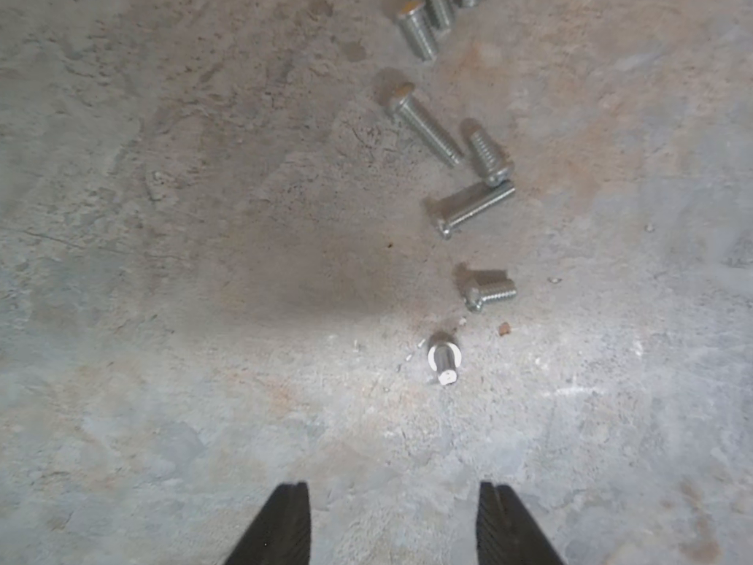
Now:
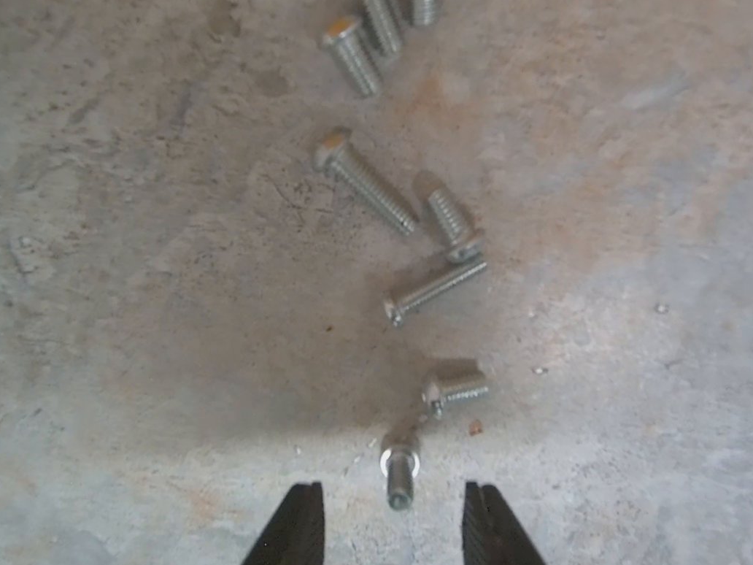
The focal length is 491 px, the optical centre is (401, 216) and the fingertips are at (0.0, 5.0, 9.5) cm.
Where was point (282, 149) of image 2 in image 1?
[360, 101]
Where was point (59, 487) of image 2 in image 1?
[165, 383]
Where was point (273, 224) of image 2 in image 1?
[350, 160]
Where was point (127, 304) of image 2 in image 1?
[233, 226]
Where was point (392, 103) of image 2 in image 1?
[444, 66]
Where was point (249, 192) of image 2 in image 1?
[332, 135]
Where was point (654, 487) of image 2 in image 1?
[648, 381]
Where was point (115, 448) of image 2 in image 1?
[214, 348]
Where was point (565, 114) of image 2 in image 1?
[573, 74]
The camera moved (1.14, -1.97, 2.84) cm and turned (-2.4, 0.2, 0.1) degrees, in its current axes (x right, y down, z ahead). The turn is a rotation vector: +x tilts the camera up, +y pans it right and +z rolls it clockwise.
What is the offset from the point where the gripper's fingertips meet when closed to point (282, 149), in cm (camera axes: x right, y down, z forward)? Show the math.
Match in image 1: (360, 101)
Lens distortion: small
Corrected for the turn = (360, 101) rotated by (2.4, -0.2, -0.1) degrees = (358, 79)
Parallax in x = 358 - 282 = 76 px
Pixels from centre = 358 - 401 = -43 px
Depth = (focal length * move right - pixels from centre * move ahead) / parallax = (491 * 1.14 - (-43) * 2.84) / 76 = (559.74 - (-122.12)) / 76 = 681.86 / 76 = 9.0 cm
Right of the camera = (x - centre x) * depth / focal length = (282 - 401) * 9.0 / 491 = -2.2 cm
Down from the camera = (y - centre y) * depth / focal length = (149 - 216) * 9.0 / 491 = -1.2 cm
Offset = (right, down, depth) - fingertips = (-2.2, -1.2, 9.0) - (0.0, 5.0, 9.5) = (-2.2, -6.2, -0.5) cm
Would the fingertips close on that exact spot? no
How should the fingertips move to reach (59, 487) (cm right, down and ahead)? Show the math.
Match in image 1: (165, 383)
Lens distortion: small
Corrected for the turn = (165, 383) rotated by (2.4, -0.2, -0.1) degrees = (166, 361)
Parallax in y = 361 - 487 = -126 px
Pixels from centre = 361 - 216 = 145 px
Depth = (focal length * move down - pixels from centre * move ahead) / parallax = (491 * (-1.97) - 145 * 2.84) / (-126) = (-967.27 - 411.8) / (-126) = -1379.07 / (-126) = 10.9 cm
Right of the camera ≈ -7.6 cm
Down from the camera ≈ 5.6 cm
Offset = (right, down, depth) - fingertips = (-7.6, 5.6, 10.9) - (0.0, 5.0, 9.5) = (-7.6, 0.6, 1.4) cm
Would the fingertips close on that exact spot? no
